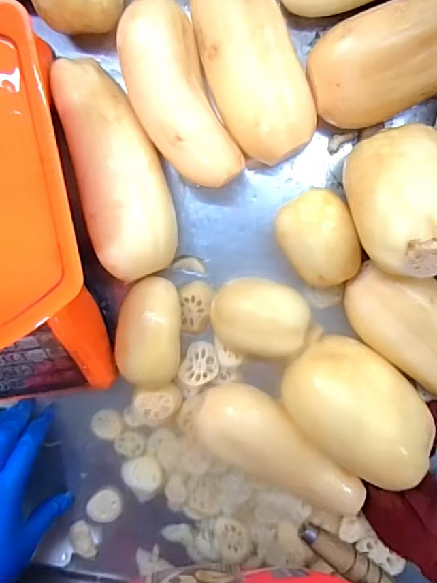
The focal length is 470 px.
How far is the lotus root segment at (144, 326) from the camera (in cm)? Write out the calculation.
Endpoints: (149, 276), (147, 389)
True size ≈ 9.7 cm
Size in pixels = √((149 − 147)² + (389 − 276)²) = 113 px
Distance from the camera = focal length × true size ÷ size in pixels = 470 × 9.7 ÷ 113 = 40.3 cm
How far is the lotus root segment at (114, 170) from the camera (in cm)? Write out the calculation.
Endpoints: (86, 58), (144, 278)
True size ≈ 18.6 cm
Size in pixels = √((144 − 86)² + (278 − 58)²) = 228 px
Distance from the camera = focal length × true size ÷ size in pixels = 470 × 18.6 ÷ 228 = 38.3 cm
